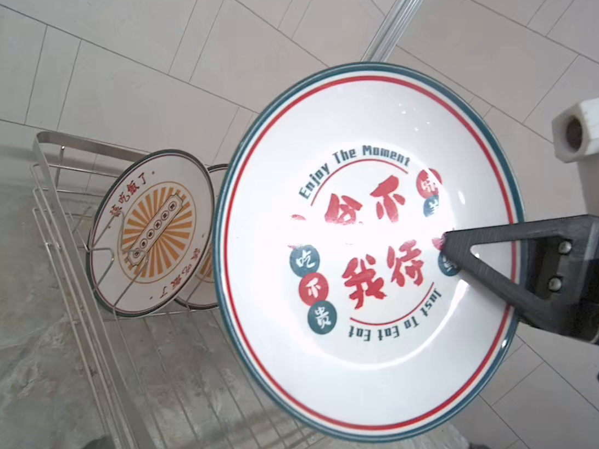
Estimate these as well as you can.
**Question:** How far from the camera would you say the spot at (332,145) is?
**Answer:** 8.5 in

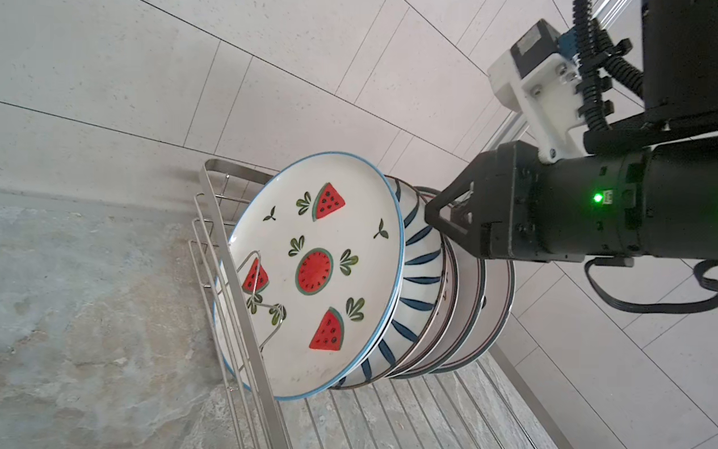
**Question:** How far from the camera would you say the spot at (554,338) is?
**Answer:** 27.2 in

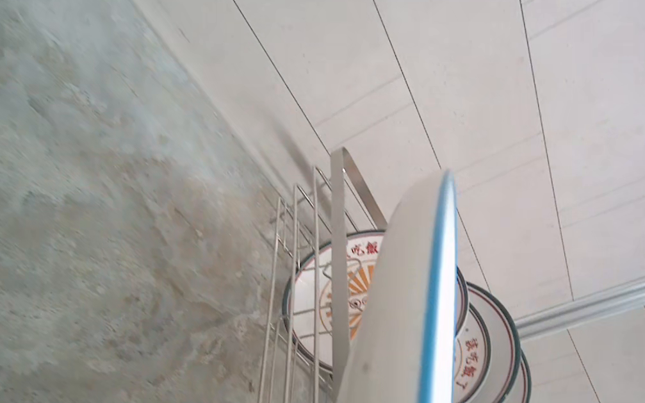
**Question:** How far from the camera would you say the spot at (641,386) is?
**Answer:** 27.0 in

